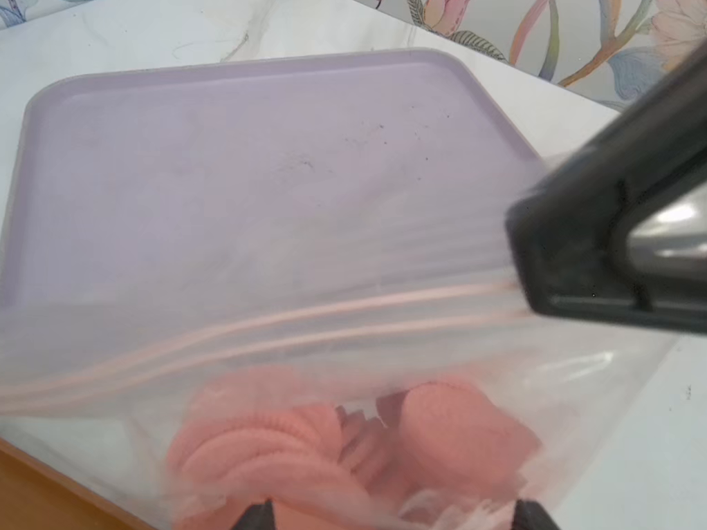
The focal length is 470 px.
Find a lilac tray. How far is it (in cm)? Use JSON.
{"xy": [161, 158], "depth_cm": 28.4}
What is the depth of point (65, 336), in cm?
20.6
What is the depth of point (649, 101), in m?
0.065
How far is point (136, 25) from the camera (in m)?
0.388
